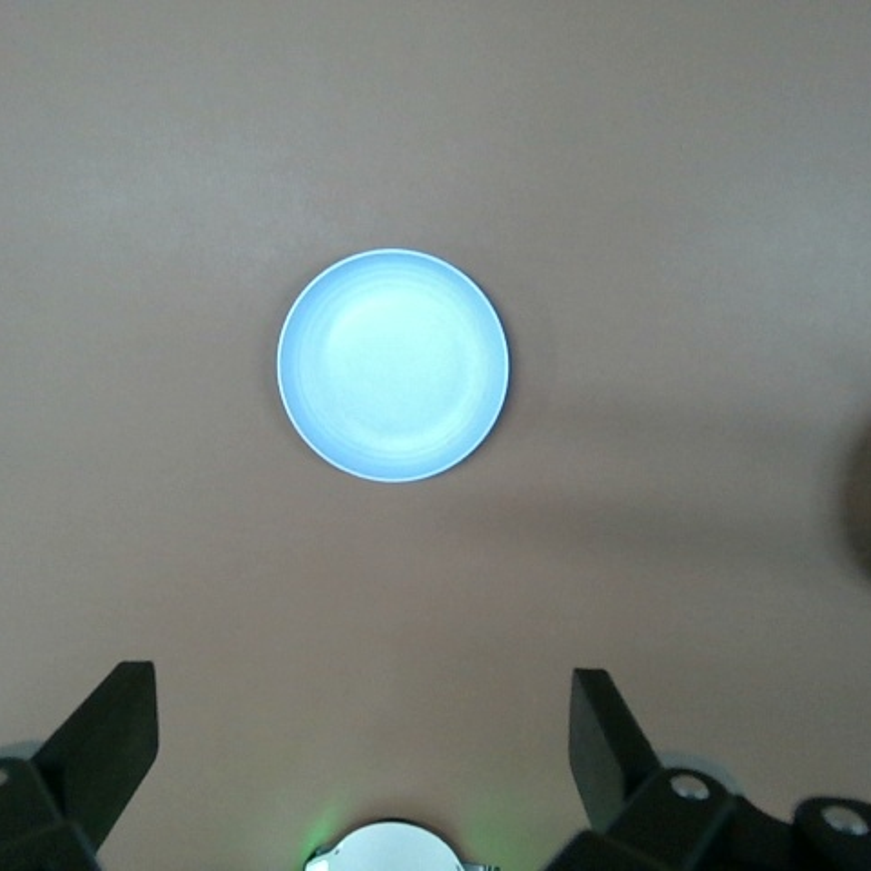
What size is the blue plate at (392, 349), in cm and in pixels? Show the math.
Actual size ≈ 19.9 cm
Edge pixels: (393, 249), (393, 481)
Size in pixels = 481 - 249 = 232 px
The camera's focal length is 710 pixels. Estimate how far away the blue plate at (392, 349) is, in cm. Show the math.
Depth = focal length · actual size / size in pixels = 710 · 19.9 / 232 = 60.9 cm
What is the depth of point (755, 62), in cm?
55.8
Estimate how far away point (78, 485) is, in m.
0.670
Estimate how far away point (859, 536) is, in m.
0.632
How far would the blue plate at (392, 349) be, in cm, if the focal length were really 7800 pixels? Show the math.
Depth = focal length · actual size / size in pixels = 7800 · 19.9 / 232 = 669.1 cm
